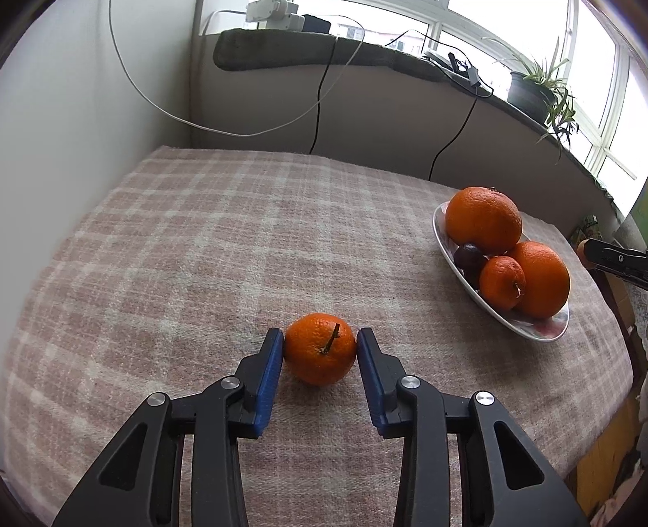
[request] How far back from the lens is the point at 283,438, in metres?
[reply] 0.100 m
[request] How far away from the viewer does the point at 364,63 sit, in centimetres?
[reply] 32.5 cm
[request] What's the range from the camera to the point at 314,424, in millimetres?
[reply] 108 mm
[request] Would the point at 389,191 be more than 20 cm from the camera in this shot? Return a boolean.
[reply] True
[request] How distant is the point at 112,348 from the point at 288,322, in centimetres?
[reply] 11.6 cm
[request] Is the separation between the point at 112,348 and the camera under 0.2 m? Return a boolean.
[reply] True
